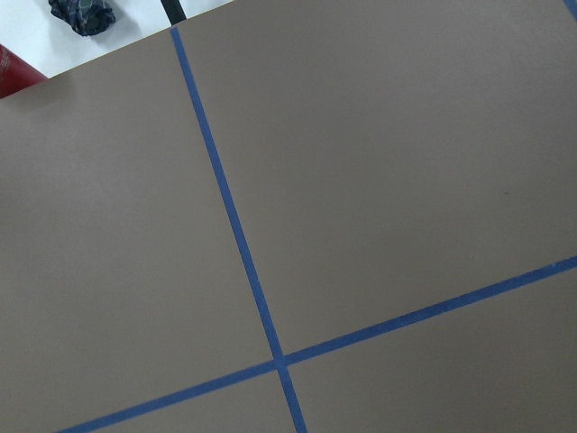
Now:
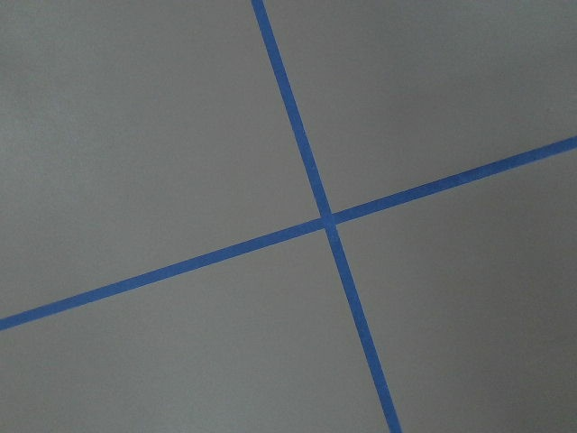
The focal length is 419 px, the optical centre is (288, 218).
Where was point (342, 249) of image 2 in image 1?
[293, 389]
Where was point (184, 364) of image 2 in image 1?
out of view
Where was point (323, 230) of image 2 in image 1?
[275, 371]
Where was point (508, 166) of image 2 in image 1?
[441, 310]
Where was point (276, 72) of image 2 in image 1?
[235, 230]
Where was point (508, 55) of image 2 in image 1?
[432, 211]
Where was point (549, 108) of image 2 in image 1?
[473, 257]
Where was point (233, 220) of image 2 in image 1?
[197, 362]
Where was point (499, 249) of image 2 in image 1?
[438, 390]
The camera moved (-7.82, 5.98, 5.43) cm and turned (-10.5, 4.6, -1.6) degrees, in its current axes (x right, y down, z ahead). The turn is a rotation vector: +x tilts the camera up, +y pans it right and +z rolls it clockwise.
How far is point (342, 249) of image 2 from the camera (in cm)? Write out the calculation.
Same point in image 1: (293, 389)
Lens distortion: small
Without the rotation = (293, 389) rotated by (10.5, -4.6, 1.6) degrees = (256, 305)
Disparity in x = 256 − 342 = -86 px
Pixels from centre = 256 − 288 = -32 px
Depth = (focal length × move right − pixels from centre × move ahead) / disparity = (419 × (-7.82) − (-32) × 5.43) / (-86) = (-3276.58 − (-173.76)) / (-86) = -3102.82 / (-86) = 36.1 cm
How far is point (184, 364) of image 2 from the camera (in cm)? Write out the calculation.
Same point in image 1: out of view, so can't triangulate
Depth ≈ 37.3 cm
